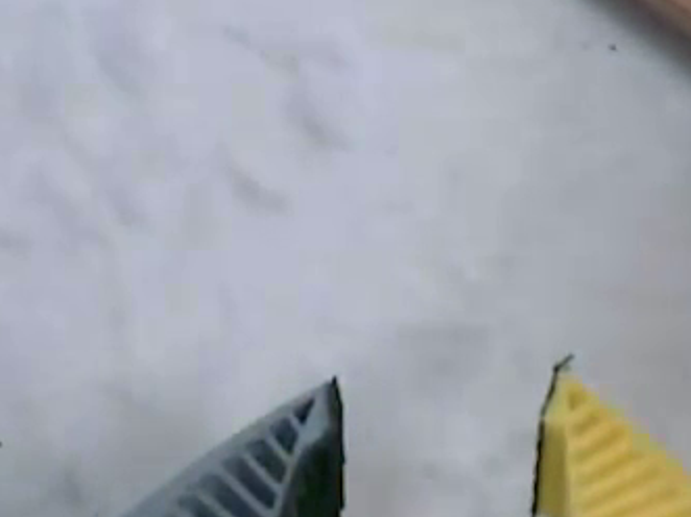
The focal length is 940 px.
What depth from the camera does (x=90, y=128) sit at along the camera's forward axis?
0.170 m

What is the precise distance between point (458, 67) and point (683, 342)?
6.2cm

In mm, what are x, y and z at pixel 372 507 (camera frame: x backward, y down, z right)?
(-169, 45, 5)

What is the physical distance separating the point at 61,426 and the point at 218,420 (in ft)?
0.094

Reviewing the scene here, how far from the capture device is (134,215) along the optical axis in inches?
6.72

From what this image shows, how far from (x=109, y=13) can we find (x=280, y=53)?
3.1cm

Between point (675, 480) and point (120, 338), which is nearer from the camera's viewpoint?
point (675, 480)

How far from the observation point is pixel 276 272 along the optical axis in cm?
16.8

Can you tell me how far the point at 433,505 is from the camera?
0.551 feet

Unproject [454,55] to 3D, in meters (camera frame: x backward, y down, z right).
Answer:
(-0.162, -0.035, 0.019)

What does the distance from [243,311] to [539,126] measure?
6.2cm

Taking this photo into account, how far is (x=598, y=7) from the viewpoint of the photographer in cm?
15.9

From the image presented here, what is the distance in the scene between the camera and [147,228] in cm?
17.1

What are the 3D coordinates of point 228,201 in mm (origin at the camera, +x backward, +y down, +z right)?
(-169, -10, -21)

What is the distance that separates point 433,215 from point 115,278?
0.058 meters

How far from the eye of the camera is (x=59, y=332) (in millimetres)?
174

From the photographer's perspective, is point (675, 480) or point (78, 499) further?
point (78, 499)

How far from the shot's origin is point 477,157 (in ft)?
0.535

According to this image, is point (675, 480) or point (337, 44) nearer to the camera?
point (675, 480)

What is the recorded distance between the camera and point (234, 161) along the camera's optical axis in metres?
0.168

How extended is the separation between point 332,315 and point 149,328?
0.033 m
